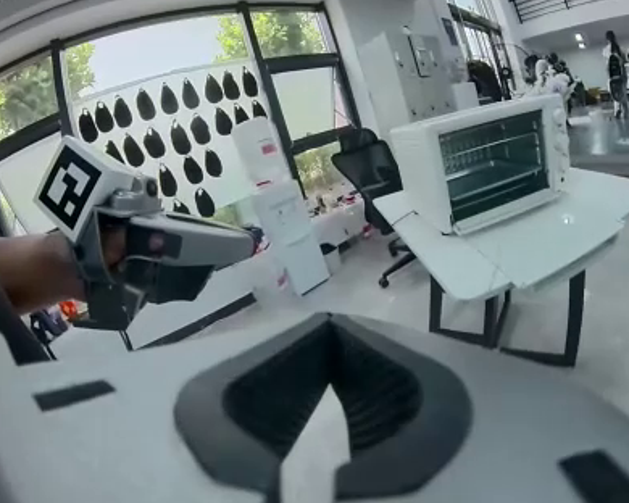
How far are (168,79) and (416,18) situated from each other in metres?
3.17

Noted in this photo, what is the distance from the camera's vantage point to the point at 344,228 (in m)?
2.25

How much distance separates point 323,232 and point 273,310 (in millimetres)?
783

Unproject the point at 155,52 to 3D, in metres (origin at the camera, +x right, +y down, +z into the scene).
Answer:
(-1.397, -1.575, 1.433)

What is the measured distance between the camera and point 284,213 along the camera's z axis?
5.582 feet

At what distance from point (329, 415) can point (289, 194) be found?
1335 millimetres

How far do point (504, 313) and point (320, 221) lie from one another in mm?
1535

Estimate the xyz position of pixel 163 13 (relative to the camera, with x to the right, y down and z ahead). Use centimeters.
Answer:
(-138.5, -194.0, 130.7)

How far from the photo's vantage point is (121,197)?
17.2cm

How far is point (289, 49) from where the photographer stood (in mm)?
1915

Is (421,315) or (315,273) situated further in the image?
(315,273)

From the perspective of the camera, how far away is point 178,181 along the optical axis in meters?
1.86

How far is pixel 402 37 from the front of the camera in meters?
1.62

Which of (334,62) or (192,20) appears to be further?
(334,62)

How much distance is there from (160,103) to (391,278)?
7.538ft

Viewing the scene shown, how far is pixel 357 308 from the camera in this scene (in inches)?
63.30

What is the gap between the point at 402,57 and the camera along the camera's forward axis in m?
1.66

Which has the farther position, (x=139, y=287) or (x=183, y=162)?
(x=183, y=162)

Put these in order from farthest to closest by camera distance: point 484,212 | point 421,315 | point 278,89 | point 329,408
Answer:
point 278,89
point 421,315
point 329,408
point 484,212

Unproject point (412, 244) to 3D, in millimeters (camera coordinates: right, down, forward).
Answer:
(243, -12, 587)

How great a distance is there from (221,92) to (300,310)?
6.340 feet

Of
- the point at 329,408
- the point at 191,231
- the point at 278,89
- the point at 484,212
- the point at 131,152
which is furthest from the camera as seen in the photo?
the point at 278,89

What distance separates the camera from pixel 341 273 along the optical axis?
2.05 m
